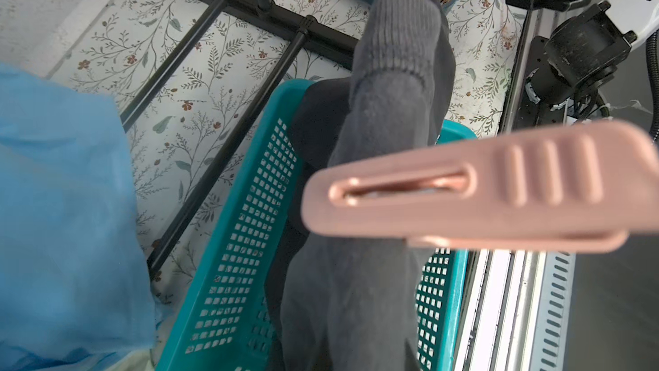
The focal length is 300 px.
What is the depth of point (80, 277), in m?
0.285
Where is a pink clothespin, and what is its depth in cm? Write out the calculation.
Pixel: (561, 187)
Edges: (553, 126), (567, 251)
Apparent size = sqrt((567 - 553)^2 + (251 - 126)^2) = 126 px
True size: about 2.2 cm
Distance = focal length * true size / apparent size = 300 * 2.2 / 126 = 5.2 cm
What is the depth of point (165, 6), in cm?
52.7
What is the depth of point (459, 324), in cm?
38.6
